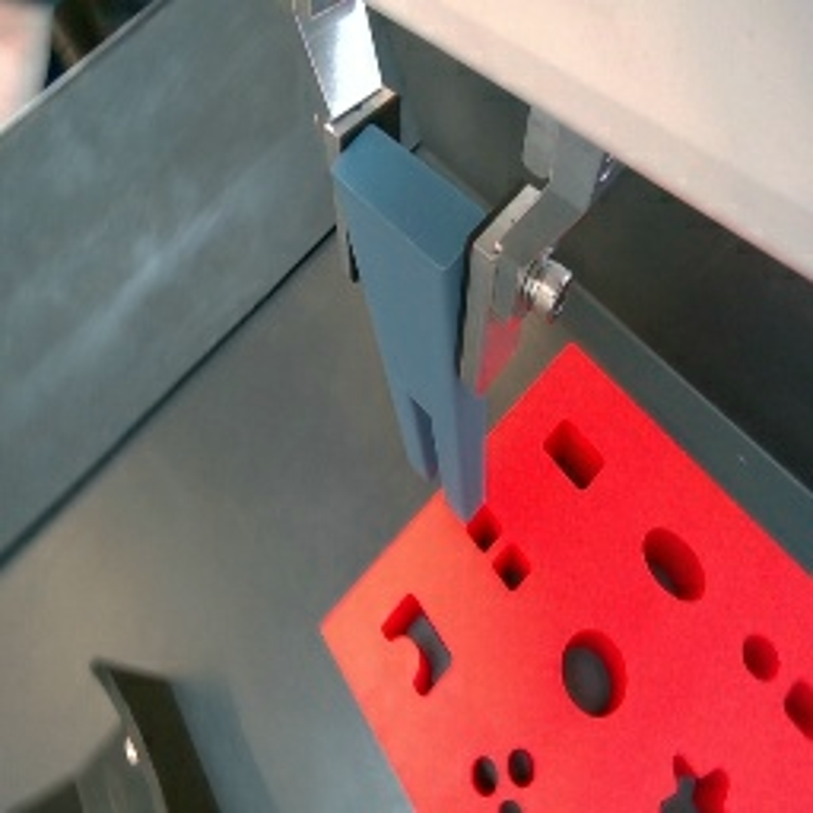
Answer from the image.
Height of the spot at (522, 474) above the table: 4.8 cm.
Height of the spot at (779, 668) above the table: 5.0 cm.
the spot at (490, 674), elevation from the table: 4.9 cm.
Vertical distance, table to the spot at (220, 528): 0.0 cm.
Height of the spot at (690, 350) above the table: 2.4 cm.
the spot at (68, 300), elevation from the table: 7.2 cm.
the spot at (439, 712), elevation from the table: 4.9 cm.
